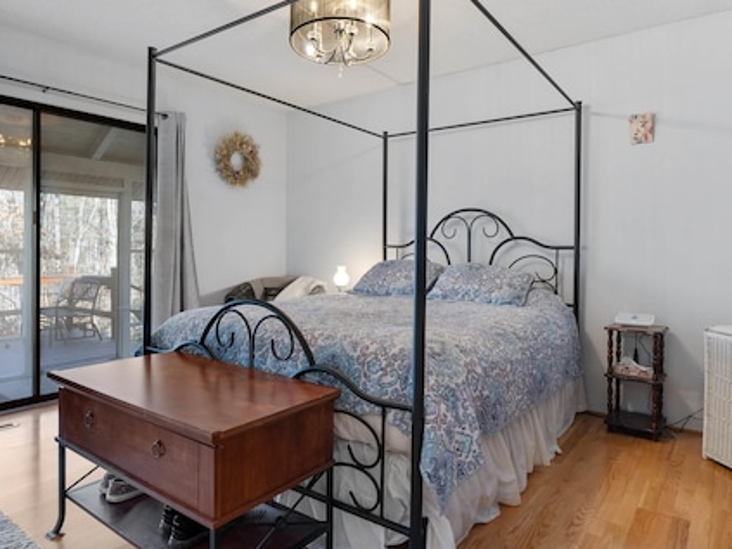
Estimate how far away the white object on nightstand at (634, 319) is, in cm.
303.7
